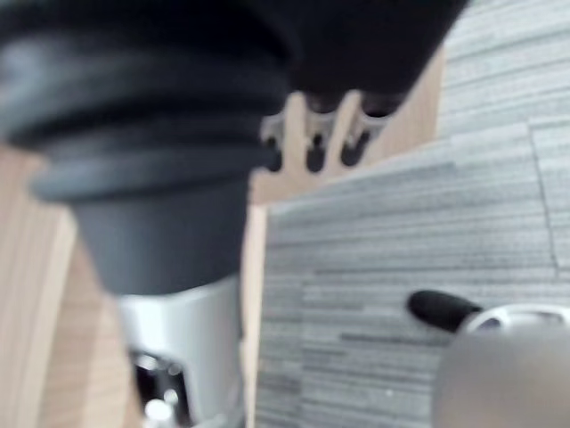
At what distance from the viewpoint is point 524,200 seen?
0.52m

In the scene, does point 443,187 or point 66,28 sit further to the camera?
point 443,187

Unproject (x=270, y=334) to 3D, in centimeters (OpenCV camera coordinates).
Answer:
(-1.8, 27.3, 66.1)

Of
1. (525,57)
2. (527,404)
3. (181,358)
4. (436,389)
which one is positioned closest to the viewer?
(181,358)

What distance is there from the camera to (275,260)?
713 mm

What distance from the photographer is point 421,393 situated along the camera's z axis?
50.0cm

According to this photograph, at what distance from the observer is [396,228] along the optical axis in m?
0.60

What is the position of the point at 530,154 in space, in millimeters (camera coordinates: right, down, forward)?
(508, -138, 534)

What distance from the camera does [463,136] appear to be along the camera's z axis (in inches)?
23.52

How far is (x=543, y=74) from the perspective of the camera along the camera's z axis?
56.2cm

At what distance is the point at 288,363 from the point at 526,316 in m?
0.58

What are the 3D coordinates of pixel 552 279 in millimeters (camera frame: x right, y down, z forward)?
(486, 99, 466)

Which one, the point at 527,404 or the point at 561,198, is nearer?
the point at 527,404

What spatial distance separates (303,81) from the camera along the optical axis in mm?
70

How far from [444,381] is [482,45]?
32.39 inches

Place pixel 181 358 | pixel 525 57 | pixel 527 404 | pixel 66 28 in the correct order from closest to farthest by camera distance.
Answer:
pixel 66 28
pixel 181 358
pixel 527 404
pixel 525 57

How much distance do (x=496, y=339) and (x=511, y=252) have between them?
514 millimetres

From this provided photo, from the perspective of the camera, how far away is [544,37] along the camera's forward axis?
0.58m

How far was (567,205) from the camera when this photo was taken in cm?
48.4

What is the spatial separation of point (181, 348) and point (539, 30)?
3.083ft

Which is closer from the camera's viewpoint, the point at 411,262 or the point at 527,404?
the point at 527,404

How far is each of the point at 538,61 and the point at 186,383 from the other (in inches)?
34.51

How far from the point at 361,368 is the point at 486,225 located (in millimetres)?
384
